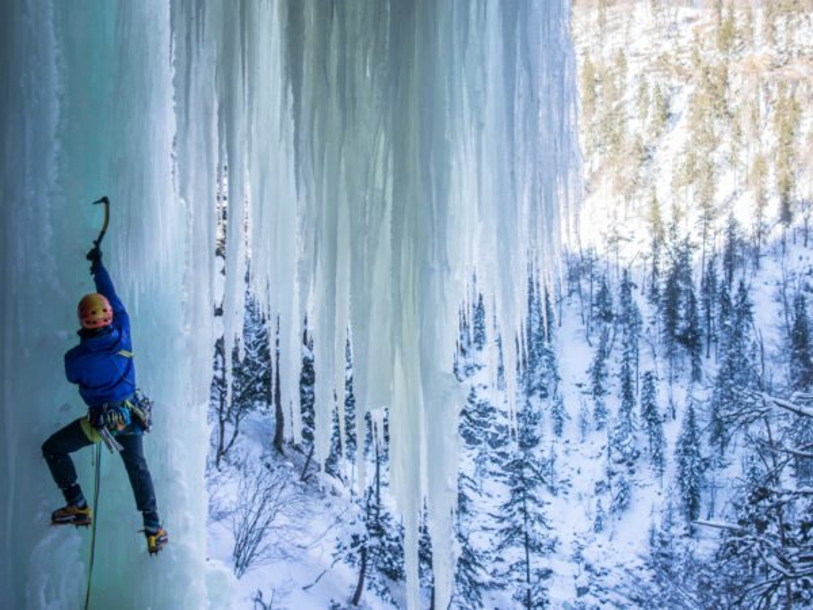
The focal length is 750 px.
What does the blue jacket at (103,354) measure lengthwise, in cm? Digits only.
88
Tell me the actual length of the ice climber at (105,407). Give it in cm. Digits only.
202
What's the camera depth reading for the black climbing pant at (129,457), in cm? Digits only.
524
